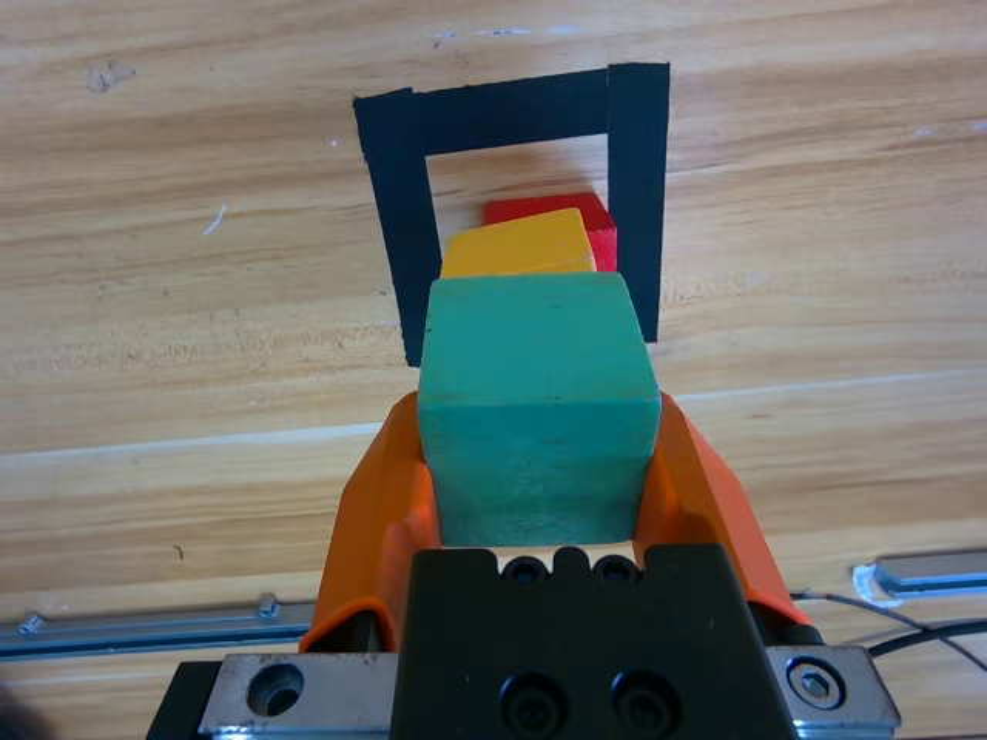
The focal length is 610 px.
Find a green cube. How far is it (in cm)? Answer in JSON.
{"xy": [534, 406], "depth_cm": 10.1}
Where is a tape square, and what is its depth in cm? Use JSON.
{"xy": [392, 202], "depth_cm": 21.6}
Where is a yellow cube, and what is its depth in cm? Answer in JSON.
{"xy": [518, 245], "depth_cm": 16.5}
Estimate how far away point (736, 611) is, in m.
0.07
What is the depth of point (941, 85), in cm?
19.6
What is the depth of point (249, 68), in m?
0.19
